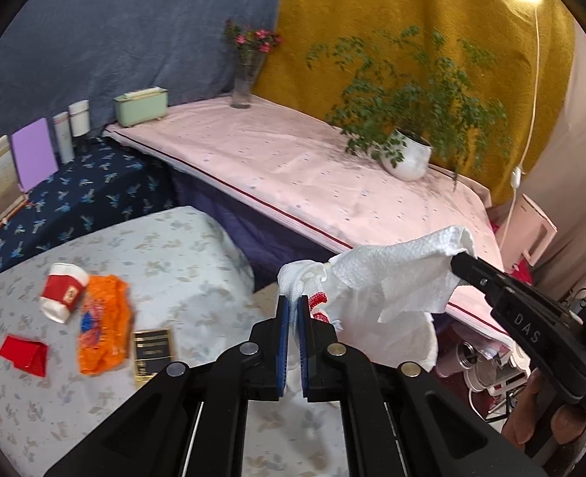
Question: What is the distance between the camera and the pink-covered table seen at x=312, y=174? No need to be exact.
Answer: 0.57 m.

Question: Give the depth of the potted plant seen at x=409, y=155 relative to the camera. No need to be exact.
Answer: 0.61 m.

Question: I want to know how far the orange wrapper seen at x=102, y=326 is from the surface at x=260, y=253. No need to be exact.
Answer: 0.59 m.

